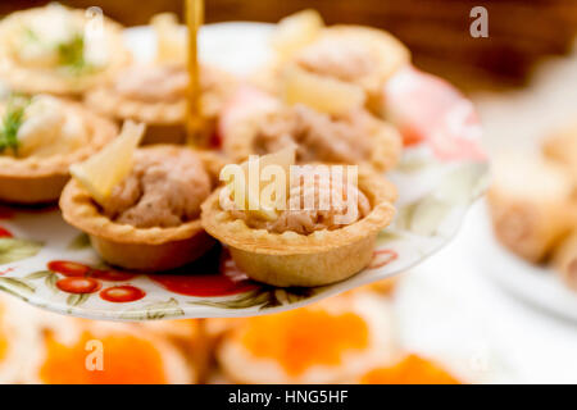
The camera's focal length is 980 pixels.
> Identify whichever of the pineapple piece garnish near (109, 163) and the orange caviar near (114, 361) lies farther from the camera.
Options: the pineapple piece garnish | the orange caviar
the orange caviar
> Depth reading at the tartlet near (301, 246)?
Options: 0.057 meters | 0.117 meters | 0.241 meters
0.241 meters
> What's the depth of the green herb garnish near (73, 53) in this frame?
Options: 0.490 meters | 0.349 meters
0.349 meters
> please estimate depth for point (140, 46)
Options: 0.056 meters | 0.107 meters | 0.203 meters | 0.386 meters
0.386 meters
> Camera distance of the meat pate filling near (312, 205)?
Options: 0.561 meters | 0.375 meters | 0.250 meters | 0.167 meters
0.250 meters
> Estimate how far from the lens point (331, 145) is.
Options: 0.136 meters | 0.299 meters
0.299 meters
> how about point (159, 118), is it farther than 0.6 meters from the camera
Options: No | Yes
No
